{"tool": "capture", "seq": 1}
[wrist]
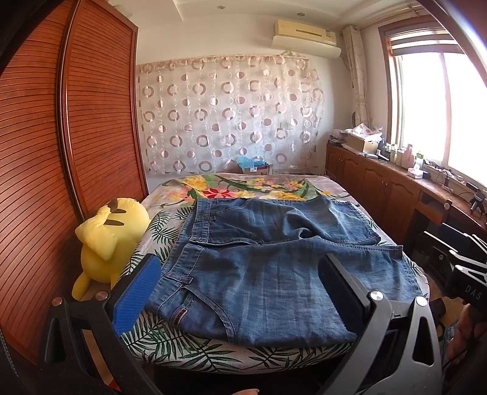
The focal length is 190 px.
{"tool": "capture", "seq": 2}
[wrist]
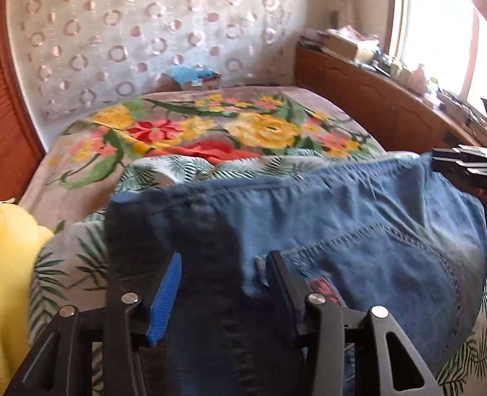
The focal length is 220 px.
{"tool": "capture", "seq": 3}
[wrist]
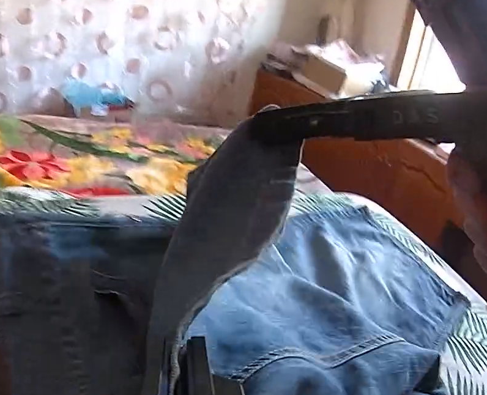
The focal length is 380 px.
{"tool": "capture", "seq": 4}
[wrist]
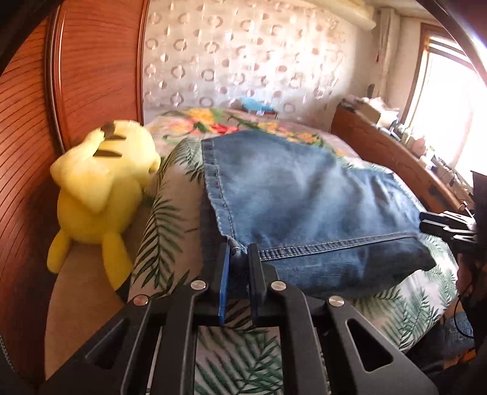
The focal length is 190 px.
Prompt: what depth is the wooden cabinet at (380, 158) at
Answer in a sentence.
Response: Seen from the camera, the wooden cabinet at (380, 158) lies at a depth of 133.3 centimeters.

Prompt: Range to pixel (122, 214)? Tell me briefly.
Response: Pixel (122, 214) sits 37.4 centimeters from the camera.

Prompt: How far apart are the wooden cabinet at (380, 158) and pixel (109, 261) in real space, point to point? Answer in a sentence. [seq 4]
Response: The distance separating the wooden cabinet at (380, 158) and pixel (109, 261) is roughly 196.1 centimeters.

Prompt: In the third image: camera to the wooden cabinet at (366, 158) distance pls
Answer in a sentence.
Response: The distance from the camera to the wooden cabinet at (366, 158) is 171.7 centimeters.

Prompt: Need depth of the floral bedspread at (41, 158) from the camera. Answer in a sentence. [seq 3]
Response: The camera is separated from the floral bedspread at (41, 158) by 105.1 centimeters.

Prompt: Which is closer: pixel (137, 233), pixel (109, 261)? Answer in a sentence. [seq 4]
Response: Of pixel (137, 233) and pixel (109, 261), the shallower in depth is pixel (109, 261).

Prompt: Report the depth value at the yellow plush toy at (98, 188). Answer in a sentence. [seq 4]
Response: From where the picture was taken, the yellow plush toy at (98, 188) is about 30.4 centimeters away.

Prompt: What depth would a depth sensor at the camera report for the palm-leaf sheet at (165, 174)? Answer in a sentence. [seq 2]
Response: The estimated depth of the palm-leaf sheet at (165, 174) from the camera is 48.6 centimeters.

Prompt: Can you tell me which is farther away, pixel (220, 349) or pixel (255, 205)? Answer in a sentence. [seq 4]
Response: Between pixel (220, 349) and pixel (255, 205), the more distant from the lens is pixel (255, 205).

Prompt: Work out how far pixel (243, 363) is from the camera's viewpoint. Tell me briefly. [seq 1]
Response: The image puts pixel (243, 363) at a depth of 18.5 centimeters.

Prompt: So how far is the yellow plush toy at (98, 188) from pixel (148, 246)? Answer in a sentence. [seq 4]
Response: The straight-line distance between the yellow plush toy at (98, 188) and pixel (148, 246) is 24.1 centimeters.

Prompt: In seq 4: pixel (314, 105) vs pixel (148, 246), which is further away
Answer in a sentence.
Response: Of the pair pixel (314, 105) and pixel (148, 246), the one farther out is pixel (314, 105).

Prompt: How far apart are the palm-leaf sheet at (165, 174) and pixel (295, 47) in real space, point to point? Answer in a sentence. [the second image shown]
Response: The segment joining the palm-leaf sheet at (165, 174) and pixel (295, 47) has a length of 198.1 centimeters.

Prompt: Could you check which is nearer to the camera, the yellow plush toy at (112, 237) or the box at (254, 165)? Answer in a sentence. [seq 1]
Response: When the yellow plush toy at (112, 237) and the box at (254, 165) are compared by distance to the camera, the closer is the yellow plush toy.

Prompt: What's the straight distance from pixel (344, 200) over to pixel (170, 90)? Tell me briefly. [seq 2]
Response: The Euclidean distance from pixel (344, 200) to pixel (170, 90) measures 179.4 centimeters.

